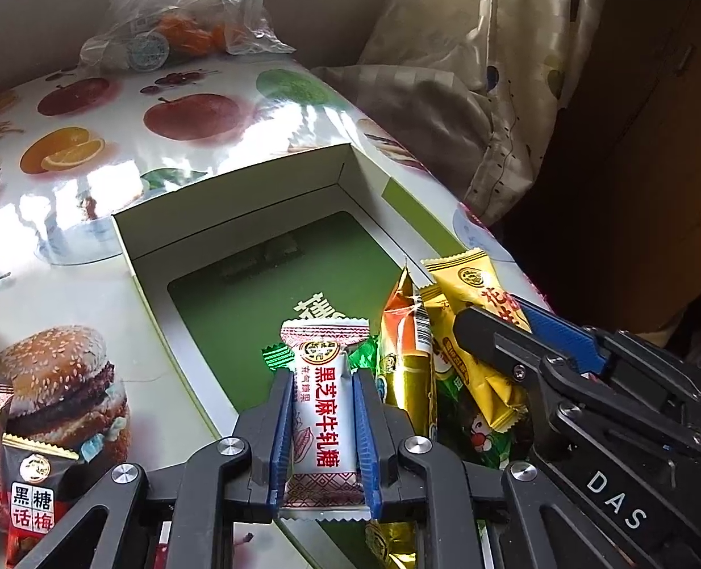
Distance of pixel [337, 257] from camera < 36 centimeters? Reply YES or NO.
YES
What's nearer the camera in this picture, pixel [544, 531] or pixel [159, 17]? Reply in plain English.
Pixel [544, 531].
Camera distance of pixel [309, 435]? Reply in plain English.
About 10.0 centimeters from the camera.
Okay, pixel [59, 244] versus pixel [553, 264]: which one's closer to the camera? Reply in plain English.
Pixel [59, 244] sits closer.
